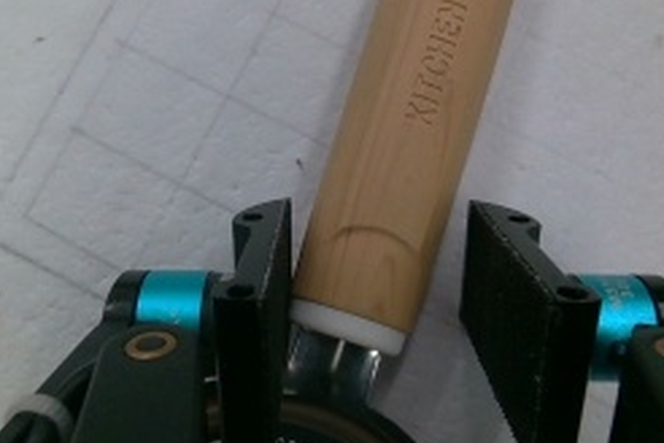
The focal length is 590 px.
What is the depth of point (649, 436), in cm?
5.9
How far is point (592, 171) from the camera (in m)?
0.114
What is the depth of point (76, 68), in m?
0.117
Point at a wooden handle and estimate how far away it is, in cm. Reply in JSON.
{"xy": [417, 93], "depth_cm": 9.9}
